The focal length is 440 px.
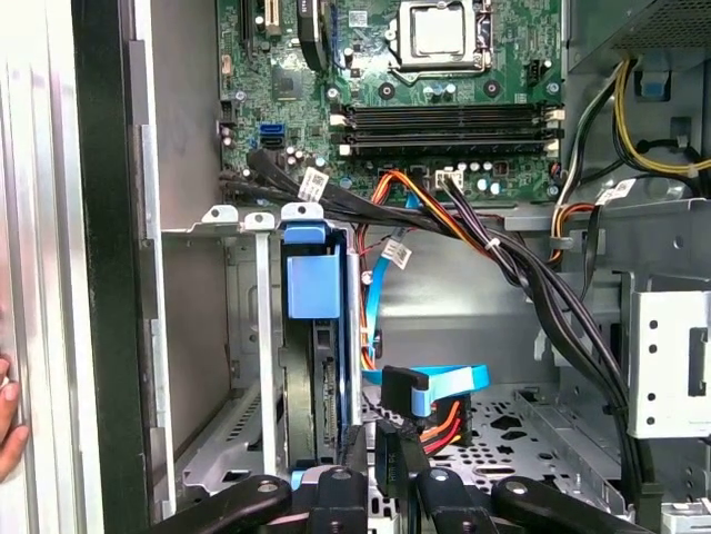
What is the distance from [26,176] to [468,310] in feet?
1.18

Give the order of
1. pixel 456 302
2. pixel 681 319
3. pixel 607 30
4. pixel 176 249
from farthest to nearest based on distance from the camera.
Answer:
pixel 456 302 → pixel 607 30 → pixel 176 249 → pixel 681 319

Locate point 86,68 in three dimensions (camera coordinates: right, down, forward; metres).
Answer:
(-0.100, -0.076, 0.161)

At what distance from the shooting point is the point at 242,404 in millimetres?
287

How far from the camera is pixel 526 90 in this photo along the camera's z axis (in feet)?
1.02

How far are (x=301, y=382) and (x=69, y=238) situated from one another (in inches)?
10.37

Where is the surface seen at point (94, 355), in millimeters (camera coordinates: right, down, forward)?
(-101, 32, 169)

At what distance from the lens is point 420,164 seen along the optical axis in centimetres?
30.9

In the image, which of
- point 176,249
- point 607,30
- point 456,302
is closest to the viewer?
point 176,249

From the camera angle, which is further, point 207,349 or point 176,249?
point 207,349

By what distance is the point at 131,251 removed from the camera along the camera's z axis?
0.546ft

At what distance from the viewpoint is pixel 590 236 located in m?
0.25

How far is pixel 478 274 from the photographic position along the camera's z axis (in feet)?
1.11

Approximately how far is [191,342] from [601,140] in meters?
0.32

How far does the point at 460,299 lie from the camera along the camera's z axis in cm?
34.0

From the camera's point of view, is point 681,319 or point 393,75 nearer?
point 681,319

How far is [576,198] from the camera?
0.32 meters

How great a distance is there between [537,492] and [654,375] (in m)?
0.11

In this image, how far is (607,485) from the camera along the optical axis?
0.20 metres

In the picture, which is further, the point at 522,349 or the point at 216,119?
the point at 522,349

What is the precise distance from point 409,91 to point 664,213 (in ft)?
0.60

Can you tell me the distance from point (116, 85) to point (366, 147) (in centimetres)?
16.6

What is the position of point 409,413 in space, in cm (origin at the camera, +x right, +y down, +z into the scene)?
(1.7, 4.4, 13.7)
